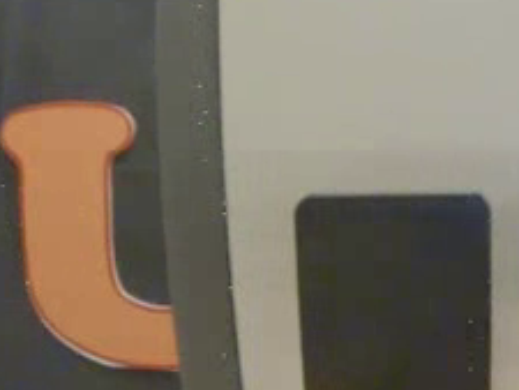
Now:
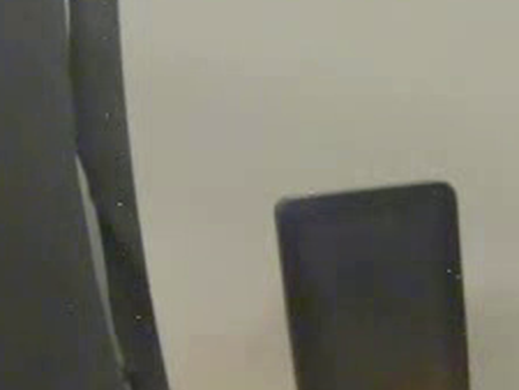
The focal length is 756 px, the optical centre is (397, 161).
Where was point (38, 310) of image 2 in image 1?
out of view
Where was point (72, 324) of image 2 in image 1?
out of view
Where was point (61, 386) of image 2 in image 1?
out of view
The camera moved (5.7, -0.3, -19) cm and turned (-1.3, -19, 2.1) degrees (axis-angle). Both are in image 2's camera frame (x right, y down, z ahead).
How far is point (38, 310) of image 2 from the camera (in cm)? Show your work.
In image 1: out of view, so can't triangulate
Depth ≈ 106.1 cm
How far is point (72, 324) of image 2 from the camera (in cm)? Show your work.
In image 1: out of view, so can't triangulate
Depth ≈ 110.5 cm
